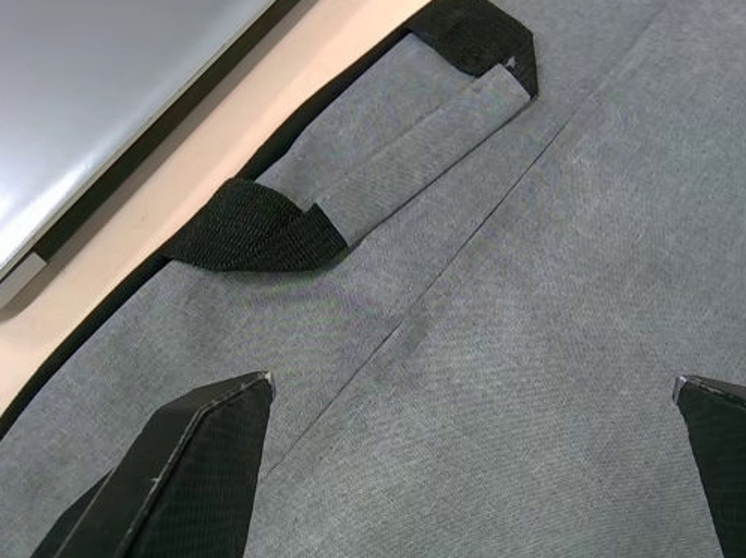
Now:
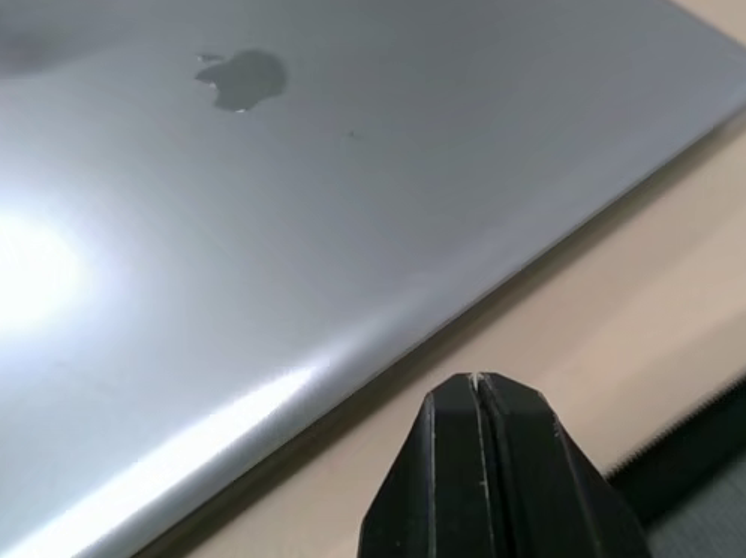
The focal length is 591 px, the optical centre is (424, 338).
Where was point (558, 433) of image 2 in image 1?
on the gripper
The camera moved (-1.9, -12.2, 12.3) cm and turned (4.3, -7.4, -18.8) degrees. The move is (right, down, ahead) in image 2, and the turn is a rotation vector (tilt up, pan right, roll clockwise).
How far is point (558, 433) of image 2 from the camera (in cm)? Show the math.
Same point in image 1: it moves with the camera, so can't triangulate
Depth by eye ~ 7.5 cm
